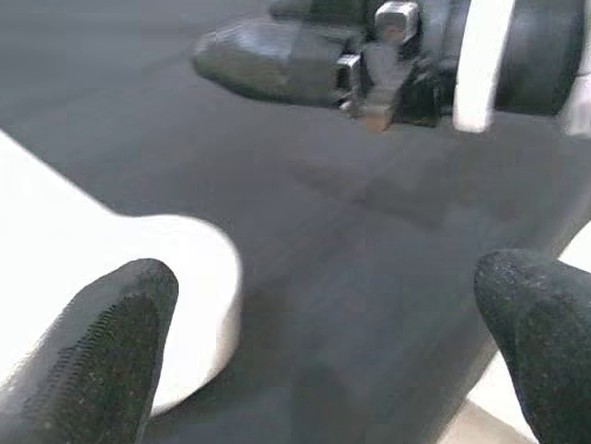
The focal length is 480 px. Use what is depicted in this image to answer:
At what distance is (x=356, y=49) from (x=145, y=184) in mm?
147

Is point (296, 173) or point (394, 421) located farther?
point (296, 173)

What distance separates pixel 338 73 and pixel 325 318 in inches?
4.35

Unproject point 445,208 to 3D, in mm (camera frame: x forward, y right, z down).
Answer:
(268, 85, -8)

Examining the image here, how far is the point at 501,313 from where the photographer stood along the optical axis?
9.0 centimetres

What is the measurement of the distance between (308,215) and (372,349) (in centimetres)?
8.1

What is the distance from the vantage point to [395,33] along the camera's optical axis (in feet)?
0.512

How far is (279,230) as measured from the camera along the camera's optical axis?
0.249 meters

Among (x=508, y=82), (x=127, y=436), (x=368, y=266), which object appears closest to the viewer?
(x=127, y=436)

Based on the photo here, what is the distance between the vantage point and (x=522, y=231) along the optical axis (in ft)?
0.849

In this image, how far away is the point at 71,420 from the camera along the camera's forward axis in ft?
0.198

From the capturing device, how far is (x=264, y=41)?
0.171 metres

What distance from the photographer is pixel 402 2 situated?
156 mm

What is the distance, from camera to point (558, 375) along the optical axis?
73mm

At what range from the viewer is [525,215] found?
26.7 centimetres

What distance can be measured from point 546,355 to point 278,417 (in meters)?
0.134

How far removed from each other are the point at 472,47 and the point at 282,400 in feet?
0.489

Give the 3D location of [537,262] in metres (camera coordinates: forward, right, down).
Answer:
(0.088, 0.045, 0.008)

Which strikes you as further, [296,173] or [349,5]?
[296,173]

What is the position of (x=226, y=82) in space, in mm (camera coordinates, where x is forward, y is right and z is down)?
(186, -28, -55)

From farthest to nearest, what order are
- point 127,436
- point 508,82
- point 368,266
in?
point 368,266 > point 508,82 > point 127,436

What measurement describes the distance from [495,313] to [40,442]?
0.079m

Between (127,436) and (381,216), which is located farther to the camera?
(381,216)
